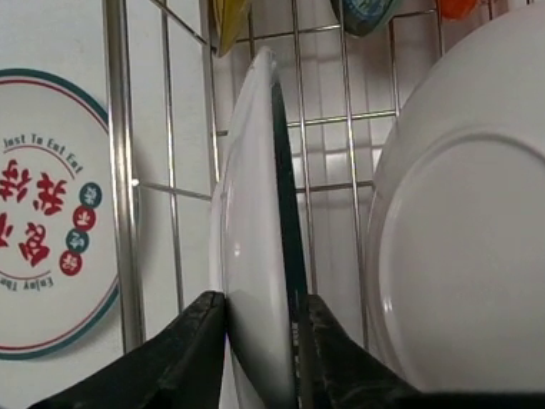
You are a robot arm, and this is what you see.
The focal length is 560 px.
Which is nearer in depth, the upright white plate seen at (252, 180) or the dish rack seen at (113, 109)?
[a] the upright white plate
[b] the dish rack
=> a
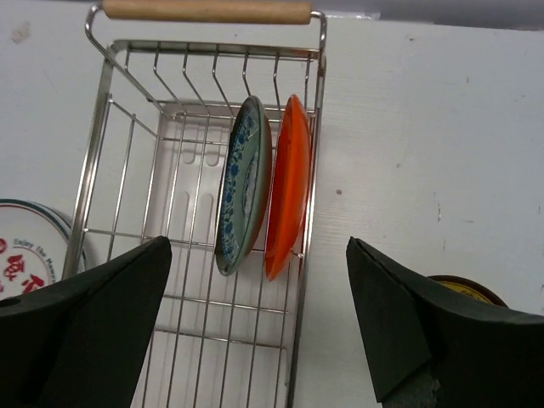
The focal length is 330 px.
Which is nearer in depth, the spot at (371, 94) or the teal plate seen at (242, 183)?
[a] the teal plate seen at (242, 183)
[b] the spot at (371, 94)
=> a
